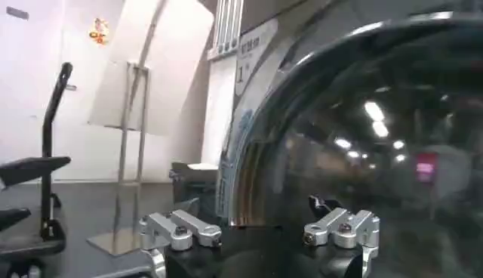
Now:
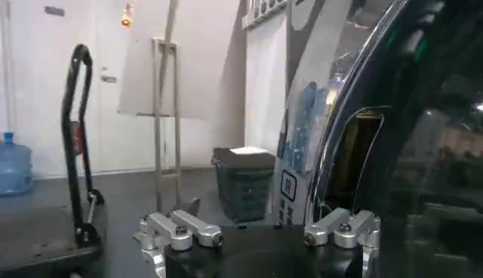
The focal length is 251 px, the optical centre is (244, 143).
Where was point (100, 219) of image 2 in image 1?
[60, 220]
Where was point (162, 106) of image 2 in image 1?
[130, 121]
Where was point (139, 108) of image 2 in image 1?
[109, 120]
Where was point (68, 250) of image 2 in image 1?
[32, 243]
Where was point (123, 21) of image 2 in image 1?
[91, 33]
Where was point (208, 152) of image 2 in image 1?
[165, 169]
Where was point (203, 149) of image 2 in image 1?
[160, 164]
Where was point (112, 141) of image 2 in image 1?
[65, 150]
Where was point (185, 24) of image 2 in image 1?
[158, 52]
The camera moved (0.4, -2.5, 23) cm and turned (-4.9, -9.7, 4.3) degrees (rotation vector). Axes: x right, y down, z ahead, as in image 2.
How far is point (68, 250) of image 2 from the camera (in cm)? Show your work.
Same point in image 1: (32, 243)
Lens distortion: small
Corrected for the turn = (32, 243) rotated by (4.9, 9.7, -4.3) degrees = (107, 221)
Disparity in x = 107 - 68 = 39 px
Pixels from centre = 107 - 244 = -137 px
Depth = (focal length · move right - pixels from centre · move ahead) / disparity = (251 · 0.4 - (-137) · 23) / 39 = (100.4 - (-3151)) / 39 = 3251.4 / 39 = 83.4 cm
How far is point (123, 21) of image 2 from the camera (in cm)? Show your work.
Same point in image 1: (91, 33)
Lens distortion: small
Corrected for the turn = (91, 33) rotated by (4.9, 9.7, -4.3) degrees = (132, 27)
Disparity in x = 132 - 123 = 9 px, too small to triangulate
Depth ≈ 299.2 cm
